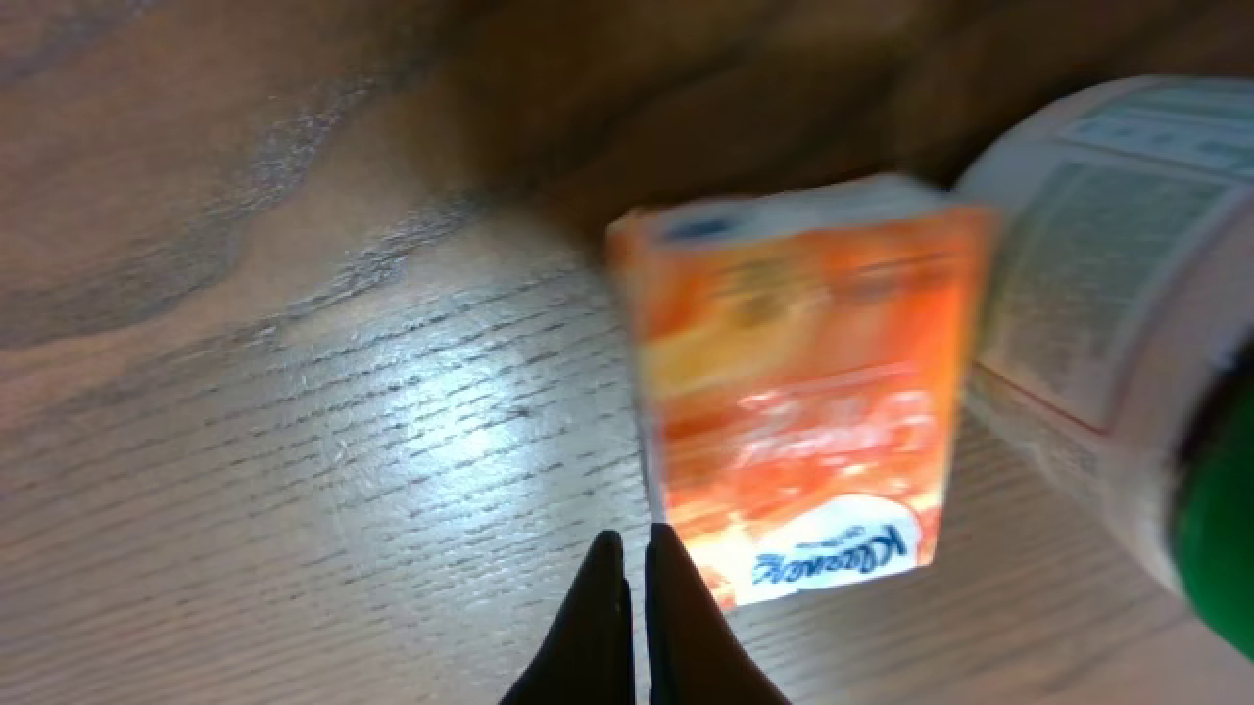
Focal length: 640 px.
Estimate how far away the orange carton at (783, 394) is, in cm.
9.5
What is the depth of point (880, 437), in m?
0.098
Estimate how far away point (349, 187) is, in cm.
10.6
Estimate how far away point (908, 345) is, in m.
0.091
